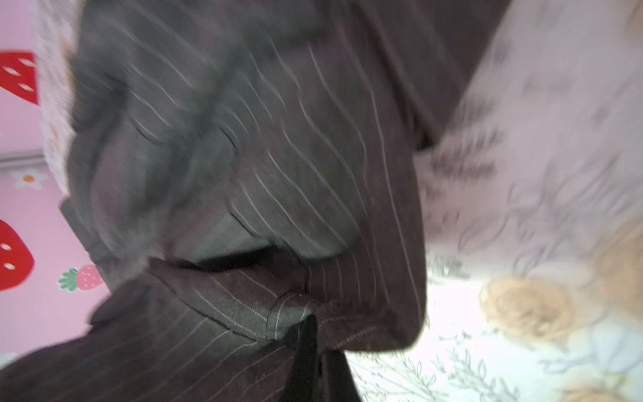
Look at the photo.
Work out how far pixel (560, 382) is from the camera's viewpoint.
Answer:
About 0.09 meters.
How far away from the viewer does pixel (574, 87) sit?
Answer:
About 0.07 meters.
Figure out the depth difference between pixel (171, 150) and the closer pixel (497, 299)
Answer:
About 0.05 meters.
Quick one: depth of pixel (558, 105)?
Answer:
About 0.07 meters.
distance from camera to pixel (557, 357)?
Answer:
About 0.09 meters.
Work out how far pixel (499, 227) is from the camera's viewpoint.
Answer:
About 0.09 meters.
